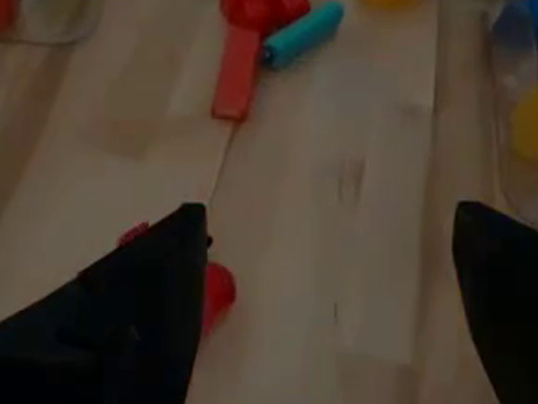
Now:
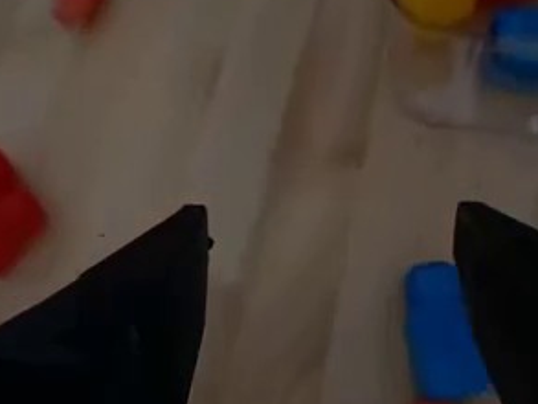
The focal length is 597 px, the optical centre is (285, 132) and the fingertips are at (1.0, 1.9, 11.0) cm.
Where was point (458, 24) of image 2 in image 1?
out of view
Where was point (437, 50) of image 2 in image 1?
out of view
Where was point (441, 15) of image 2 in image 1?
out of view
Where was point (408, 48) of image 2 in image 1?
[516, 167]
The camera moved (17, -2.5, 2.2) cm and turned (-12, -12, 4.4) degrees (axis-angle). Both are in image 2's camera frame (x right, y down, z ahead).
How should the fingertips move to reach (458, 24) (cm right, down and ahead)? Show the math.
In image 1: out of view, so can't triangulate
Depth by eye ~ 33.1 cm
Right of the camera = (x - centre x) * depth / focal length = (458 - 285) * 33.1 / 597 = 9.6 cm
Down from the camera = (y - centre y) * depth / focal length = (24 - 132) * 33.1 / 597 = -6.0 cm
From the fingertips = (right, down, depth) - fingertips = (9.6, -6.0, 33.1) - (1.0, 1.9, 11.0) = (8.6, -7.9, 22.1) cm
Would closing now pinch that exact spot? no
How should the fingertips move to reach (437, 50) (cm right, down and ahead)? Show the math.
In image 1: out of view, so can't triangulate
Depth by eye ~ 35.2 cm
Right of the camera = (x - centre x) * depth / focal length = (437 - 285) * 35.2 / 597 = 9.0 cm
Down from the camera = (y - centre y) * depth / focal length = (50 - 132) * 35.2 / 597 = -4.8 cm
From the fingertips = (right, down, depth) - fingertips = (9.0, -4.8, 35.2) - (1.0, 1.9, 11.0) = (8.0, -6.7, 24.2) cm
Would closing now pinch that exact spot? no
